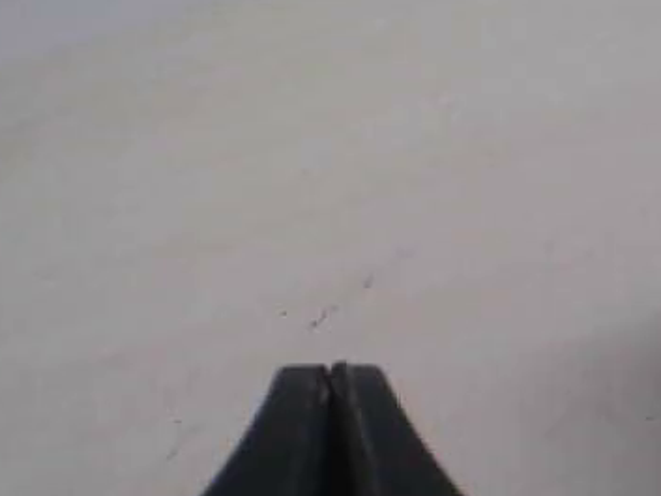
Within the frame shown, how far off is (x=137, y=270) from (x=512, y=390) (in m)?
0.20

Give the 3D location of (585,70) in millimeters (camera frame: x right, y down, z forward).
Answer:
(128, -90, 461)

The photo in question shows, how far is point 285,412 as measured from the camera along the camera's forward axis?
10.1 cm

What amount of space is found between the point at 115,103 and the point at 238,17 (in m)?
0.11

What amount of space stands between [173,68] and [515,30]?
0.23 m

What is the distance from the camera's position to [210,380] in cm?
37.5

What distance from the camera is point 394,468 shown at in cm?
9.0

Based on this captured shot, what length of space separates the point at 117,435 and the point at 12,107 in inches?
13.16

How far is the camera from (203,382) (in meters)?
0.38

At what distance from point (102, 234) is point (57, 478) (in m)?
0.15

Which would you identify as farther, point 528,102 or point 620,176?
point 528,102

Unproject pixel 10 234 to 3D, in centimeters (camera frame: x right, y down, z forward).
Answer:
(-17.3, -0.7, 50.1)

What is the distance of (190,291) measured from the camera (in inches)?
16.57

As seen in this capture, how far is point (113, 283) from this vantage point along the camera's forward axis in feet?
1.45

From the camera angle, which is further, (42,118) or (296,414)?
(42,118)

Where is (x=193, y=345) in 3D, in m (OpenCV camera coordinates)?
(-0.058, 0.041, 0.394)

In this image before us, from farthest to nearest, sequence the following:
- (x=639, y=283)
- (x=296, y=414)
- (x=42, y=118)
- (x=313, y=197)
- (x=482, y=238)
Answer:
(x=42, y=118) → (x=313, y=197) → (x=482, y=238) → (x=639, y=283) → (x=296, y=414)

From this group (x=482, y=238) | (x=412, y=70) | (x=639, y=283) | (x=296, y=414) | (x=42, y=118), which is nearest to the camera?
(x=296, y=414)

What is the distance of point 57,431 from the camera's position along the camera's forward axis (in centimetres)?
37.9

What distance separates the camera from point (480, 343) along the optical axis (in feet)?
1.14

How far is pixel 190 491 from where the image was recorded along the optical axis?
337mm

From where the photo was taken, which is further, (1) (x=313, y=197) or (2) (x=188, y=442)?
(1) (x=313, y=197)

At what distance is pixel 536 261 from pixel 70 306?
217 mm
